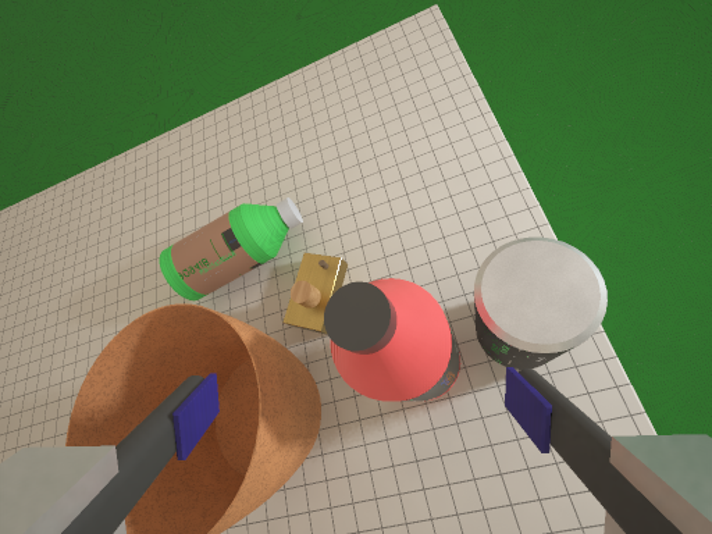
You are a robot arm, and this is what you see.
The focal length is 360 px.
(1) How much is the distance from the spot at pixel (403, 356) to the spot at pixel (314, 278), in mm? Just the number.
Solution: 197
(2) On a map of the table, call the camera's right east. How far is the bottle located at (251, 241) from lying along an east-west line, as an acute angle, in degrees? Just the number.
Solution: 23
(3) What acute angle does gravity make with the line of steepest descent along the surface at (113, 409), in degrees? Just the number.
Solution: 3
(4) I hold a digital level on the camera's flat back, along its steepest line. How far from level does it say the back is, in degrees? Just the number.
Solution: 27
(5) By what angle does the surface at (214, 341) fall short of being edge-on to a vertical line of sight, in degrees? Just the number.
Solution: 9
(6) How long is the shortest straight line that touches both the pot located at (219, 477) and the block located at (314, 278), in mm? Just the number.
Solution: 22
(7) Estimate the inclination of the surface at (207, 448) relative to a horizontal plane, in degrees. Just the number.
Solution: 75
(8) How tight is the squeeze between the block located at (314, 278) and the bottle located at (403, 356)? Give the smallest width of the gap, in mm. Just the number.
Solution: 57
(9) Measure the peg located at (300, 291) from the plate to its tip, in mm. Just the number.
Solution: 22
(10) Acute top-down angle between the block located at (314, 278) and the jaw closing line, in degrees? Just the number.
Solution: 74
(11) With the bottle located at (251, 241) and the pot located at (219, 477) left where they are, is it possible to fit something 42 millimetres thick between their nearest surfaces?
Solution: Yes.
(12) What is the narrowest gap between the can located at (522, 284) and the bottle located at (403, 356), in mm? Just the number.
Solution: 18
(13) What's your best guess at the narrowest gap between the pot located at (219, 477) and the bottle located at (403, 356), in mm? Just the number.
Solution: 47
